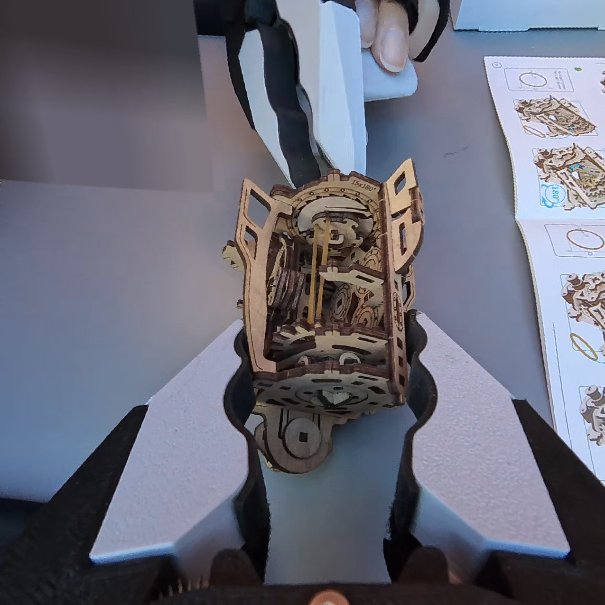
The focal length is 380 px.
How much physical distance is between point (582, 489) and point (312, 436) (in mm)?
91

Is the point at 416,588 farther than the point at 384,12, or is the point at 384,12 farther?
the point at 384,12

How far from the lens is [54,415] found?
0.595 feet

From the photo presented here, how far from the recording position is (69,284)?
22.0 centimetres

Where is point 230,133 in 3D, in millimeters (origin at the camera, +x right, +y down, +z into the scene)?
(-45, -107, 272)

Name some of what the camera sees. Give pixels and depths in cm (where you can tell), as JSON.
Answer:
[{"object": "wooden model", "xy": [323, 313]}, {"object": "table", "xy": [52, 338], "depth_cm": 20.3}]

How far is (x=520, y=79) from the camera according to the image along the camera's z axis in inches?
10.96

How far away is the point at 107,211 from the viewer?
244mm

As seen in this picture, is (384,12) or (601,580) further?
(384,12)

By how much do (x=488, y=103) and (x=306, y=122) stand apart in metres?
0.158

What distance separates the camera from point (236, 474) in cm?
7.2

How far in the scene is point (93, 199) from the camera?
251 millimetres

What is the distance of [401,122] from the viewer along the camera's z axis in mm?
265

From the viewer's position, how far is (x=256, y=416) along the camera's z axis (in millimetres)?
170

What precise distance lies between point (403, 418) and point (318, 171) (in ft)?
0.386

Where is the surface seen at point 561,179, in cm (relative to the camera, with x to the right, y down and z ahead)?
(15.1, -7.0, 22.0)

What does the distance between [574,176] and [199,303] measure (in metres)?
0.225
